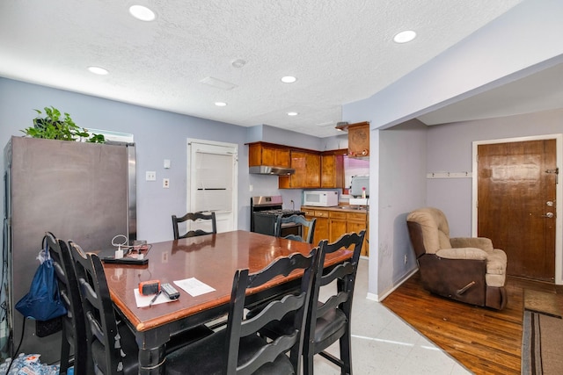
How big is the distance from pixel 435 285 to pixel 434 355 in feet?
4.01

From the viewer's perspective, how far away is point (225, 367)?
3.38ft

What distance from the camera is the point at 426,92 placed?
7.44 feet

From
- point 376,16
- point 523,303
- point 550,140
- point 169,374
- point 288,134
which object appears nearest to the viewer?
point 169,374

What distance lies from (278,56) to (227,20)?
56 centimetres

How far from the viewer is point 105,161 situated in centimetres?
228

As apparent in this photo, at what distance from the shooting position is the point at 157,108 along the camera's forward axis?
3553 mm

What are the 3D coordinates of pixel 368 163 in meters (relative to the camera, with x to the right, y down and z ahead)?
(1.70, -0.47, 5.32)

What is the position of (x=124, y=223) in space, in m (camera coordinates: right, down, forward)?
(-1.37, 0.32, 2.37)

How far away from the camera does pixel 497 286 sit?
9.13 ft

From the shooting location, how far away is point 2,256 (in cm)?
260

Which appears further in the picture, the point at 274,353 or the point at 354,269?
the point at 354,269

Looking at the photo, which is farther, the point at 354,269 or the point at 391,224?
the point at 391,224

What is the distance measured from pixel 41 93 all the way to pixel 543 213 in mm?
6125

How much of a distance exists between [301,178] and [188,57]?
11.5ft

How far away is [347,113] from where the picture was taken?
341 cm

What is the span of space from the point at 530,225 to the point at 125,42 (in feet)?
16.7

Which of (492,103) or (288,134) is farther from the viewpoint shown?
(288,134)

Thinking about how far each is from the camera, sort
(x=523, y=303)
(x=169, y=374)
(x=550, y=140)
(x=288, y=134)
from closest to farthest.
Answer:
1. (x=169, y=374)
2. (x=523, y=303)
3. (x=550, y=140)
4. (x=288, y=134)

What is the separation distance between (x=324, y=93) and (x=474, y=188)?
9.36 ft

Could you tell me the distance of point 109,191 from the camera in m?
2.29

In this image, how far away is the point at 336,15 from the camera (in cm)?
162

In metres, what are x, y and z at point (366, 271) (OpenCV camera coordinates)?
(1.31, 1.31, 4.19)
